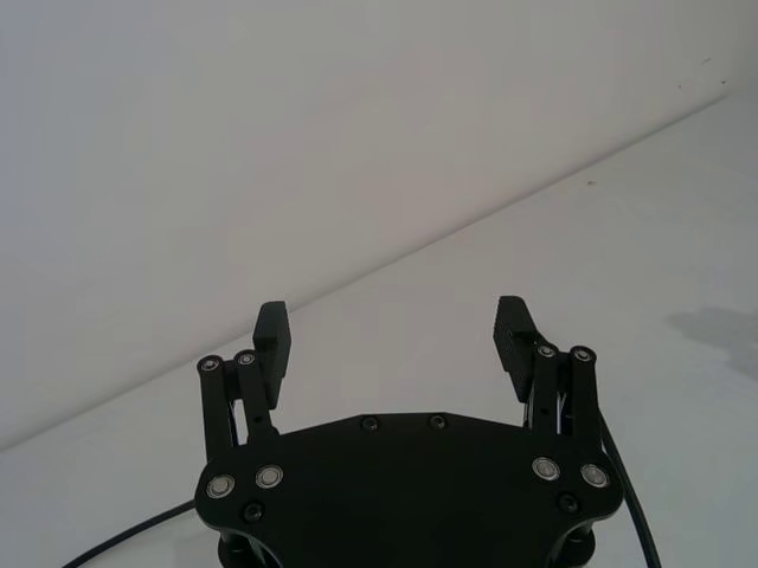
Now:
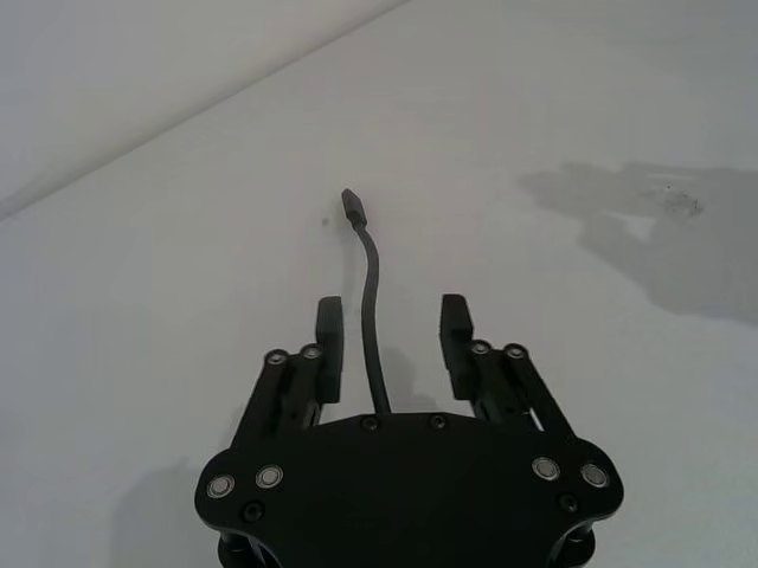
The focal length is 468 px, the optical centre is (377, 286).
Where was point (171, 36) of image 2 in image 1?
[369, 217]
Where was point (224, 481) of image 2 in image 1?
on the gripper
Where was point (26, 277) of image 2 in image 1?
hidden
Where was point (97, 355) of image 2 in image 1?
hidden
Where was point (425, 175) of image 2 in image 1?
[570, 319]
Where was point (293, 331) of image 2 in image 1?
hidden
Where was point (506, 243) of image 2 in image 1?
[651, 372]
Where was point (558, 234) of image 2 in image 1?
[697, 367]
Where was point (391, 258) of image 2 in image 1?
hidden
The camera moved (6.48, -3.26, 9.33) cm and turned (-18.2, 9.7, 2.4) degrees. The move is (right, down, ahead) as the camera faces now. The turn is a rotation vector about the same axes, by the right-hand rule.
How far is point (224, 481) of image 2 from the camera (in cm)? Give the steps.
Match in image 1: it moves with the camera, so can't triangulate
Estimated depth ≈ 9.5 cm
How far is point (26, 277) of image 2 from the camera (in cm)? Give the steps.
Match in image 1: hidden, so can't triangulate
Estimated depth ≈ 33.5 cm
